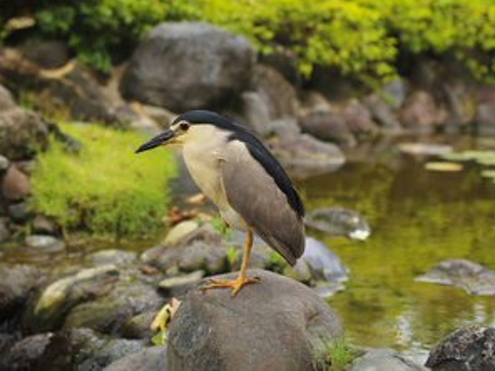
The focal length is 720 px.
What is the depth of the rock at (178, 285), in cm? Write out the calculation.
Opposite edges: (157, 286), (204, 276)
True span ≈ 31.7 cm
Span in the image = √((204 − 157)² + (286 − 276)²) = 48 px
Depth = focal length × true span ÷ span in the image = 720 × 31.7 ÷ 48 = 475.5 cm
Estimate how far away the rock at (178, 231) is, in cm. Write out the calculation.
Opposite edges: (161, 244), (195, 220)
True span ≈ 31.7 cm
Span in the image = √((195 − 161)² + (244 − 220)²) = 42 px
Depth = focal length × true span ÷ span in the image = 720 × 31.7 ÷ 42 = 543.4 cm
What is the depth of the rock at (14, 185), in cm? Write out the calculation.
Opposite edges: (13, 164), (13, 201)
True span ≈ 31.5 cm
Span in the image = 201 − 164 = 37 px
Depth = focal length × true span ÷ span in the image = 720 × 31.5 ÷ 37 = 613.0 cm
